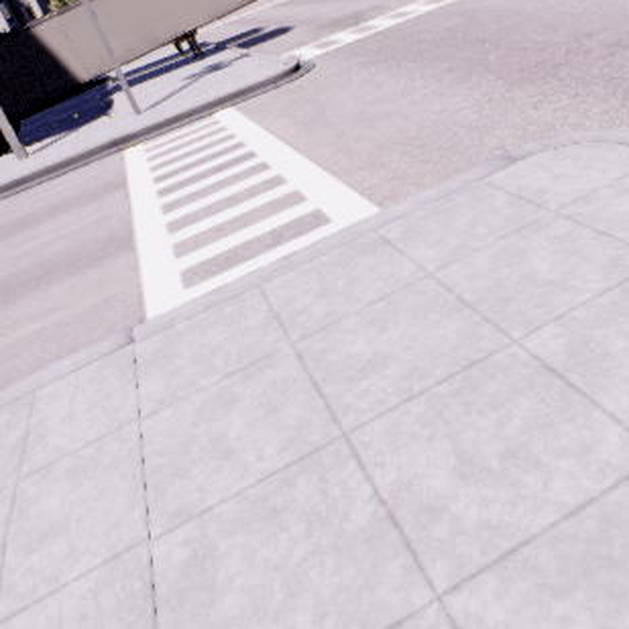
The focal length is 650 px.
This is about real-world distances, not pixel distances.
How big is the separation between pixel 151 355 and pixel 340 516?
284cm

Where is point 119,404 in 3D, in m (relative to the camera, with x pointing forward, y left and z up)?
(5.40, 1.51, -0.65)

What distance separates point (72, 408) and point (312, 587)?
3.03m

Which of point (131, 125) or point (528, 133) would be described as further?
point (131, 125)

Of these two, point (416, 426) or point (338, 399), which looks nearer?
point (416, 426)

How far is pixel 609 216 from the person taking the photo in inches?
199

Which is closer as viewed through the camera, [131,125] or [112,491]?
[112,491]

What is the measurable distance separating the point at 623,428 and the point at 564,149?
3944 millimetres

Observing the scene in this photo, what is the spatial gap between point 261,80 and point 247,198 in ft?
27.8

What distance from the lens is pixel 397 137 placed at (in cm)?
954

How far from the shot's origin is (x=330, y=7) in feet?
103

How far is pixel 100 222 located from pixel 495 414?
29.1 feet

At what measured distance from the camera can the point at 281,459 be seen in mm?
4177

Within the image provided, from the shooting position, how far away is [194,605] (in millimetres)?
3544

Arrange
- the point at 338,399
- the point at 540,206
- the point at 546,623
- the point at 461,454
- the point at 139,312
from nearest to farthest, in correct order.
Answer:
1. the point at 546,623
2. the point at 461,454
3. the point at 338,399
4. the point at 540,206
5. the point at 139,312

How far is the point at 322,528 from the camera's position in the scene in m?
3.62

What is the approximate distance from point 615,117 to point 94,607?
7.08 m

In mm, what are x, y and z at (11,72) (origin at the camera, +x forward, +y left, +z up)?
(24464, 11497, 9337)

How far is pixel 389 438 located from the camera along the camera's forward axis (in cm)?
397

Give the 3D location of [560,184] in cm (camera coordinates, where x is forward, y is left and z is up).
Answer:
(582, -231, 123)

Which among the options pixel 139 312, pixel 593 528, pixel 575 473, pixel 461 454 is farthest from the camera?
pixel 139 312

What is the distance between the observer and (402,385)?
4.32 meters

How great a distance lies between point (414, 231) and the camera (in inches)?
240
